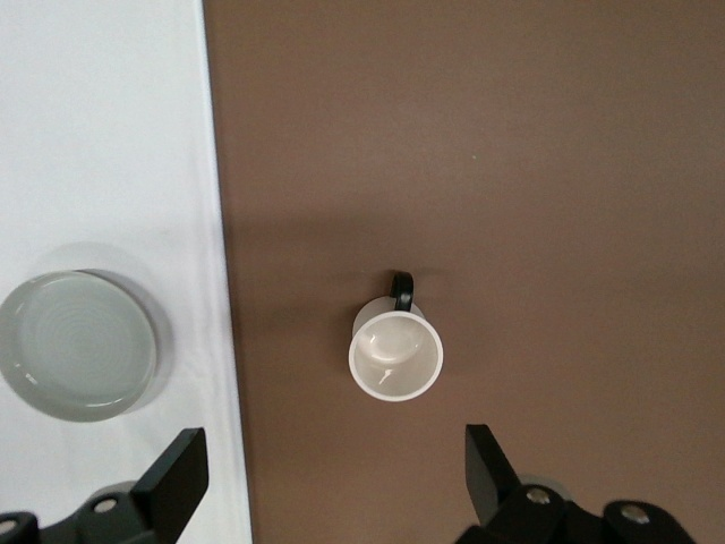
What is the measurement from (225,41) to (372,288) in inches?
12.08

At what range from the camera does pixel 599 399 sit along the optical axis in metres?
0.541

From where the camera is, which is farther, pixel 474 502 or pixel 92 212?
pixel 92 212

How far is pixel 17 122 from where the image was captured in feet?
1.535

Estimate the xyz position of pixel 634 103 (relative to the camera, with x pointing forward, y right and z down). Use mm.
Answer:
(471, 292, -184)

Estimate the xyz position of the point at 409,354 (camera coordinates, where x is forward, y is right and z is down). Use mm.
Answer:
(519, 52, 95)

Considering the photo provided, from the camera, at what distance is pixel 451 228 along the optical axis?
19.55 inches

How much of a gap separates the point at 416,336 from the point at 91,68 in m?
0.455

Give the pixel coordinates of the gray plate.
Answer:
[76, 343]

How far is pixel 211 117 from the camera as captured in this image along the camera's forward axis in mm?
469

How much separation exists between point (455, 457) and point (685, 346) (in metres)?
0.312

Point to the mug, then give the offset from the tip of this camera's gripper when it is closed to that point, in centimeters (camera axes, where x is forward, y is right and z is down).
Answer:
(395, 356), offset (36.0, 4.7, 3.9)

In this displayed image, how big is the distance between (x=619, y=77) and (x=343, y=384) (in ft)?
1.515

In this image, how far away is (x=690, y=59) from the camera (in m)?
0.462

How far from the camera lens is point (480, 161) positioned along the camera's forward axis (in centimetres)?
48.2

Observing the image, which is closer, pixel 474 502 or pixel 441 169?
pixel 474 502

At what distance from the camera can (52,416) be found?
52.1 cm

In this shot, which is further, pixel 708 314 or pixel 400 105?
pixel 708 314

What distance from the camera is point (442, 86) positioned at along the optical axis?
46.5 cm
